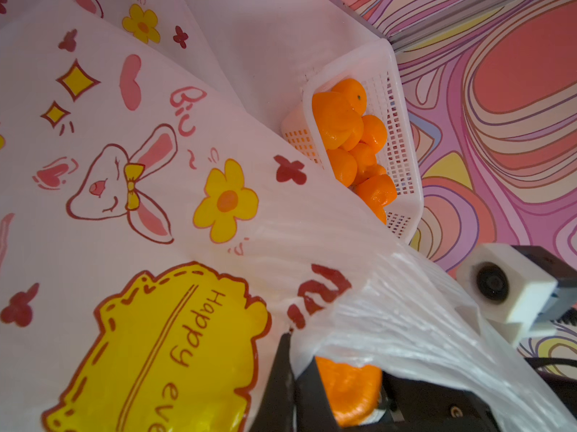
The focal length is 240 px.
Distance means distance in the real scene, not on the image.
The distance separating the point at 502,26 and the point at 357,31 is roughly 304mm.
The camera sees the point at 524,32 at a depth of 481mm.
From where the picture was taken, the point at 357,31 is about 533mm away.
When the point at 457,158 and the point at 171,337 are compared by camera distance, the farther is the point at 457,158.
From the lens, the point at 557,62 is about 451mm away.
